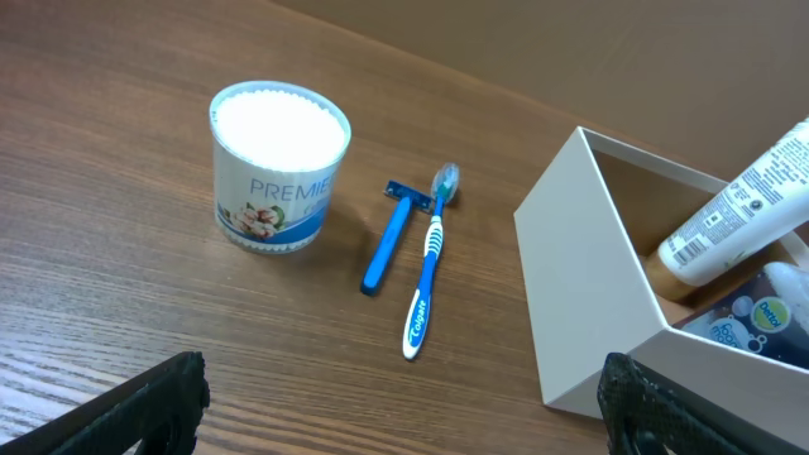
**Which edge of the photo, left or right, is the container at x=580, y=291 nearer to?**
right

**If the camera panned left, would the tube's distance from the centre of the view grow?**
yes

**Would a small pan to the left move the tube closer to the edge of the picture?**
yes

